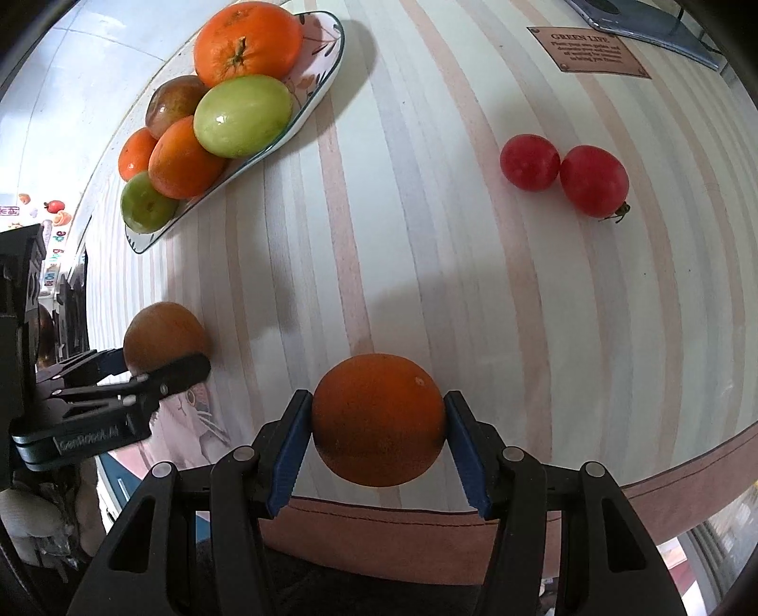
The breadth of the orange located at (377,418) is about 5 cm.
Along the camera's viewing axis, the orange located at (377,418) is 9 cm out.
